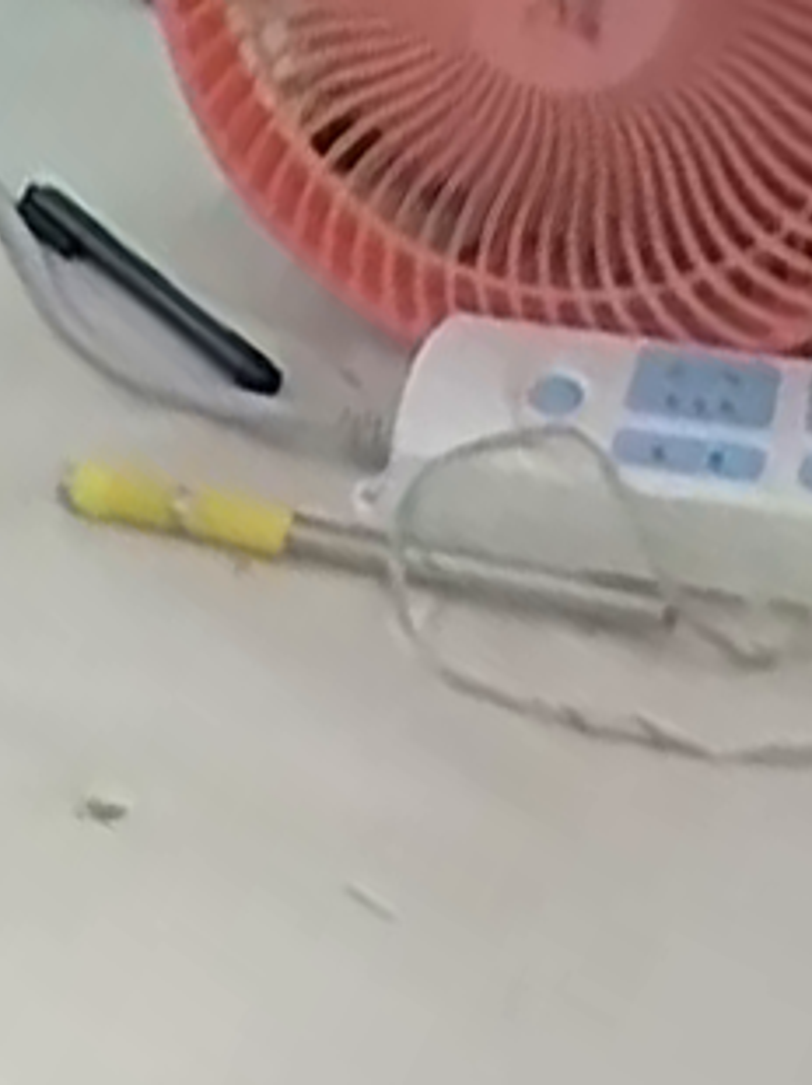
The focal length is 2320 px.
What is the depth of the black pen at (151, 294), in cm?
67.1
